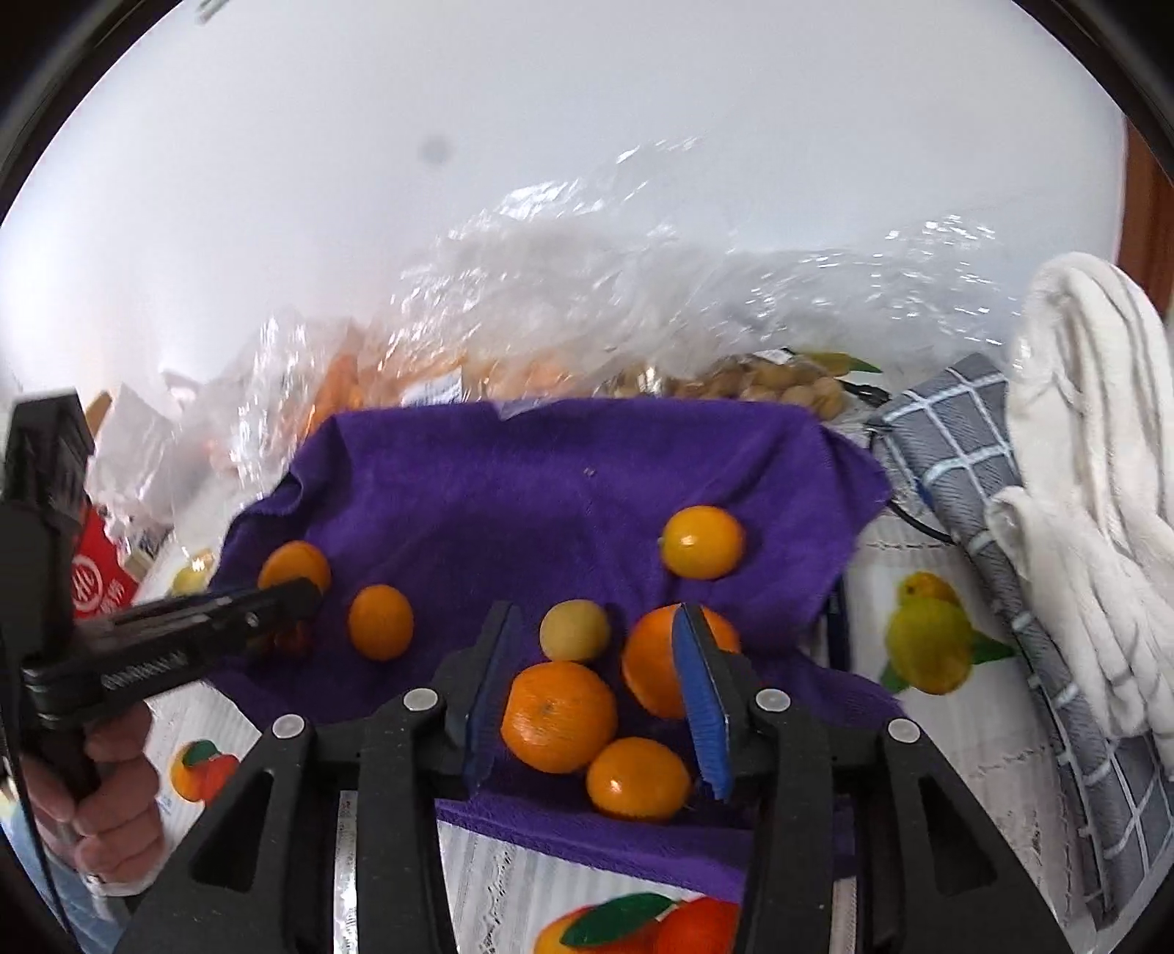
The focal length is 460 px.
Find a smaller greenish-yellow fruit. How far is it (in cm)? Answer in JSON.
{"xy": [572, 634], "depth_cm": 16.6}
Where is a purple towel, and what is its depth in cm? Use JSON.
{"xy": [467, 508], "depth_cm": 25.0}
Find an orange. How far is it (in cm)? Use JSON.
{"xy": [560, 720], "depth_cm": 13.5}
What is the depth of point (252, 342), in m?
0.302
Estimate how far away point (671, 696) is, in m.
0.138
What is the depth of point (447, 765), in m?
0.063
